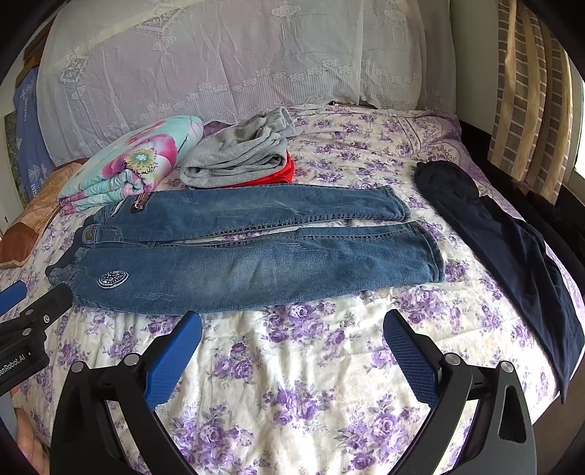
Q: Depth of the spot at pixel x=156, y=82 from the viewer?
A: 21.4 in
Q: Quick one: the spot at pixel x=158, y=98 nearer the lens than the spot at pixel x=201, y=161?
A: no
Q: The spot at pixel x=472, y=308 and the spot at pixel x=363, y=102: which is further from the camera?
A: the spot at pixel x=363, y=102
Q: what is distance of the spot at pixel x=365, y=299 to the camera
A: 10.1 in
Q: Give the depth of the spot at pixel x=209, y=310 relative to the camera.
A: 9.4 in
